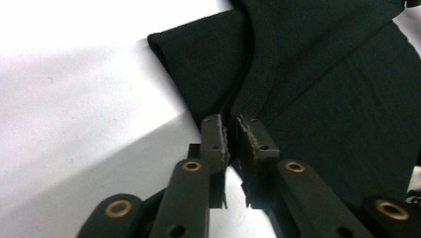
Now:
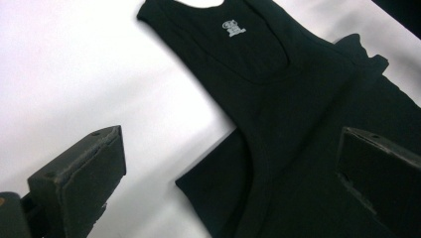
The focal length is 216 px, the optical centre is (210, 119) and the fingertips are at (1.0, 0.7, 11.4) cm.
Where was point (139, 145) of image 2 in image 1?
out of view
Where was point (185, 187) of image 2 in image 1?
[159, 46]
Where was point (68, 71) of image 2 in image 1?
out of view
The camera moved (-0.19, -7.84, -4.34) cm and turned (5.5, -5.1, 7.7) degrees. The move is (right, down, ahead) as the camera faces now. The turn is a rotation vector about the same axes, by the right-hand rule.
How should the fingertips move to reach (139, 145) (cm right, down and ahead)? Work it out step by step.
Match in image 1: out of view, so can't triangulate
Estimated depth ≈ 17.8 cm
Right of the camera = (x - centre x) × depth / focal length = (139 - 210) × 17.8 / 216 = -5.9 cm
Down from the camera = (y - centre y) × depth / focal length = (145 - 119) × 17.8 / 216 = 2.1 cm
From the fingertips = (right, down, depth) - fingertips = (-5.9, 2.1, 17.8) - (1.0, 0.7, 11.4) = (-6.9, 1.4, 6.4) cm
Is that point where the fingertips would close? no
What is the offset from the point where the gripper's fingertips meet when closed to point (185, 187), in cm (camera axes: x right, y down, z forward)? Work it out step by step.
Match in image 1: (159, 46)
Lens distortion: small
With the camera's turn undone = (159, 46) rotated by (-5.5, 5.1, -7.7) degrees = (172, 75)
Parallax in y = 75 - 187 = -112 px
Pixels from centre = 75 - 119 = -44 px
Depth = (focal length × move down - pixels from centre × move ahead) / parallax = (216 × (-7.84) - (-44) × (-4.34)) / (-112) = (-1693.44 - 190.96) / (-112) = -1884.4 / (-112) = 16.8 cm
Right of the camera = (x - centre x) × depth / focal length = (185 - 210) × 16.8 / 216 = -1.9 cm
Down from the camera = (y - centre y) × depth / focal length = (187 - 119) × 16.8 / 216 = 5.3 cm
From the fingertips = (right, down, depth) - fingertips = (-1.9, 5.3, 16.8) - (1.0, 0.7, 11.4) = (-2.9, 4.6, 5.4) cm
Is that point where the fingertips would close? no
